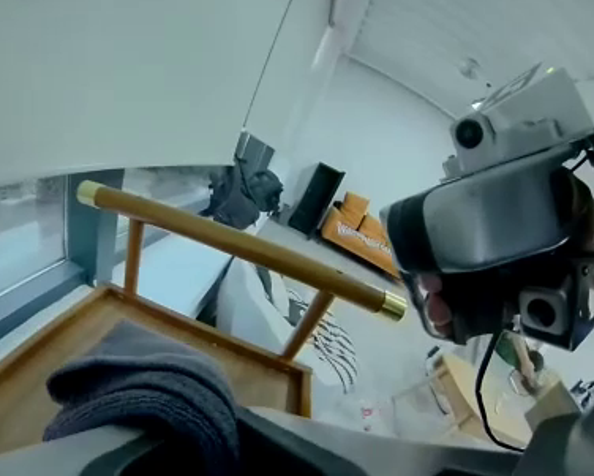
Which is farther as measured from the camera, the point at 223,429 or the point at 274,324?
the point at 274,324

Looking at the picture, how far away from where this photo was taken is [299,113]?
3.068 metres

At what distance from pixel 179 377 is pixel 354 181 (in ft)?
12.365

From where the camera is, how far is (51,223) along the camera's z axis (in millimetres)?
417

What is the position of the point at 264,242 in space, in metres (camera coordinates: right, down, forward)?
(-0.033, 0.004, 0.249)

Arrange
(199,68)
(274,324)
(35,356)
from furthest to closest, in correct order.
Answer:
(274,324) → (199,68) → (35,356)

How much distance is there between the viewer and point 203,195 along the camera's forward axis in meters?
1.428

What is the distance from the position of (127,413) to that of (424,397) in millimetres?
2095

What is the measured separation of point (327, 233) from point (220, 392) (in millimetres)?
3529

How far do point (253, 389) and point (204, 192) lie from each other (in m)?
1.395

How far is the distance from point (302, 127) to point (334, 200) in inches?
43.89

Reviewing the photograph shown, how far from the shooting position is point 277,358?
0.273 metres

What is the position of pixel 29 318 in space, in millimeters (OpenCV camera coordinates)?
(-602, 161, 299)

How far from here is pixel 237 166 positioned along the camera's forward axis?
1329 mm

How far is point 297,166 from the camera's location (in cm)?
352.3

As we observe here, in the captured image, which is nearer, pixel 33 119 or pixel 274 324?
pixel 33 119

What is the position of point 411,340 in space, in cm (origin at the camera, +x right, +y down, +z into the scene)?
(117.4, 94.0, 225.6)

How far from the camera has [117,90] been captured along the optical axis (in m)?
0.333

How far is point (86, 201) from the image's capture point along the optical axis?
0.706ft

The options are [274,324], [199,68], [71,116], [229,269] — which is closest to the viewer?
[71,116]

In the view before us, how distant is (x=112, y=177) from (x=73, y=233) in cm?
20.5

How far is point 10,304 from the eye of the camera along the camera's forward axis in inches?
10.29

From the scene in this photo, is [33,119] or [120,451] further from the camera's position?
[33,119]
